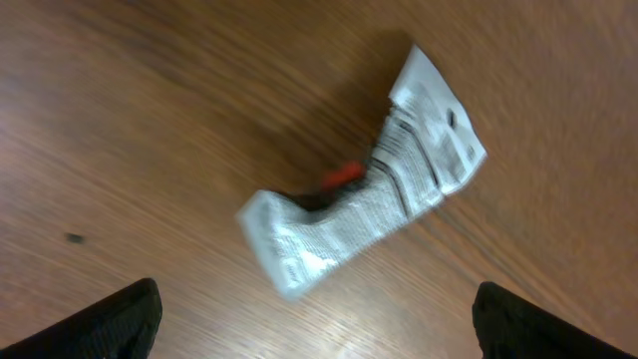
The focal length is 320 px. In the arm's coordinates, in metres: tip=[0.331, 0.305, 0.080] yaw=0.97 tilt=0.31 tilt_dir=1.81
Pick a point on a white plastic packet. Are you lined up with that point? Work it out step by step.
White plastic packet: pixel (429, 156)
Where the gripper would land: (282, 210)
Error right in the picture ≈ 0.068 m
Error up in the picture ≈ 0.033 m
Picture right, in the arm's axes = (cos(yaw), sin(yaw)) = (cos(0.97), sin(0.97)) = (0.565, 0.825)
Picture up, in the arm's axes = (-sin(yaw), cos(yaw)) = (-0.825, 0.565)
Move = error right × picture right + error up × picture up = 0.068 × (0.565, 0.825) + 0.033 × (-0.825, 0.565) = (0.011, 0.075) m
New position = tip + move = (0.331, 0.305) + (0.011, 0.075) = (0.342, 0.380) m
Length of the move = √(0.011² + 0.075²) = 0.076 m
Lined up (within 0.02 m)? 0.076 ≥ 0.02, so no
